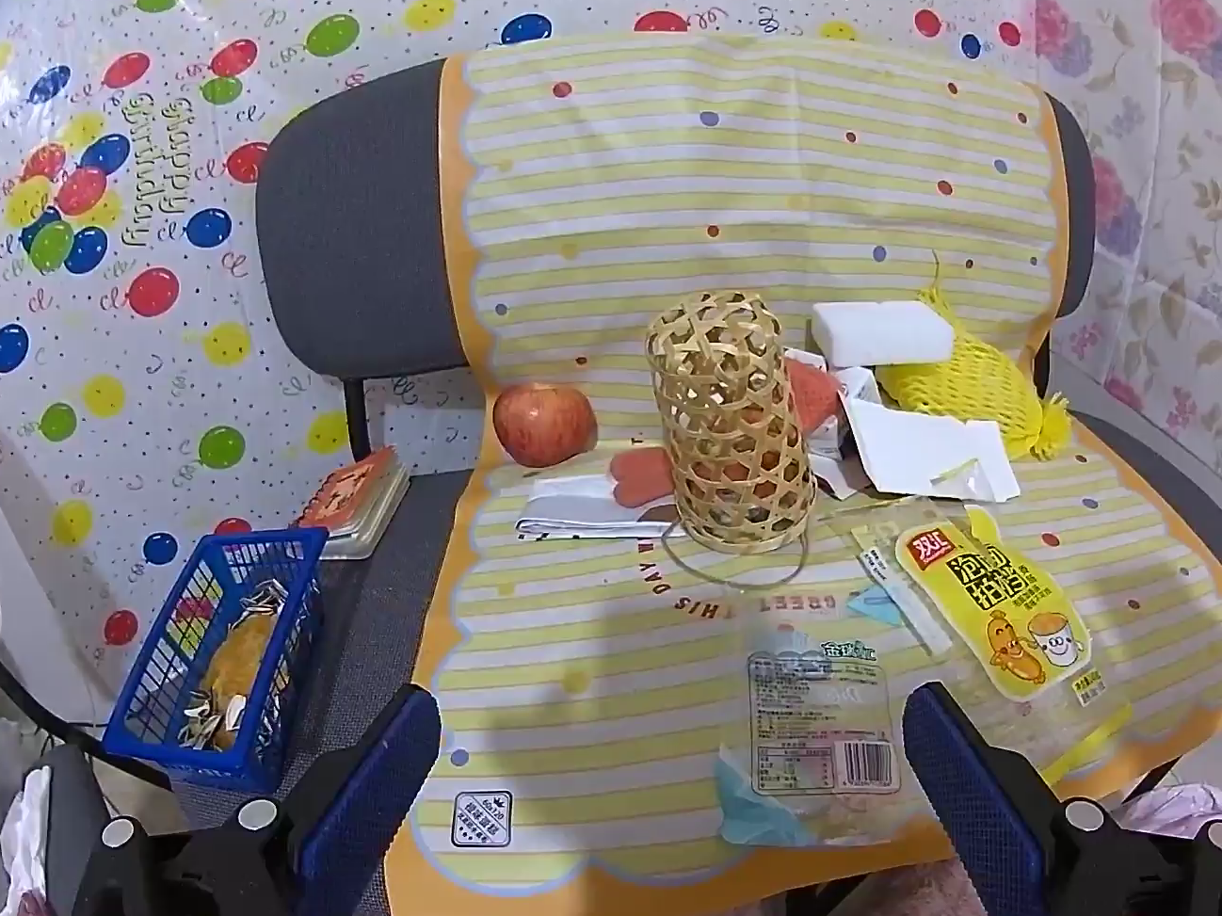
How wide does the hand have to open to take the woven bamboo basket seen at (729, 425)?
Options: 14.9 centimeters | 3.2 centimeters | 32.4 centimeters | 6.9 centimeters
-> 6.9 centimeters
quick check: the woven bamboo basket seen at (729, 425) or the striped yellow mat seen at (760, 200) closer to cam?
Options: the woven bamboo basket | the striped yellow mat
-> the woven bamboo basket
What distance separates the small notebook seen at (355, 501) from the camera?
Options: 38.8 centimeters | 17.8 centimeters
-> 38.8 centimeters
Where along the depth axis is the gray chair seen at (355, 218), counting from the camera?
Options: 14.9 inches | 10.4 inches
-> 14.9 inches
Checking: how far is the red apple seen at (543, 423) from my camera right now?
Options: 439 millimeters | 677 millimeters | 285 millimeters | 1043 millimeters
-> 439 millimeters
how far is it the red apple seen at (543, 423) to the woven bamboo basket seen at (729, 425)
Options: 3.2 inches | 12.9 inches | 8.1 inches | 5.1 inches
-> 8.1 inches
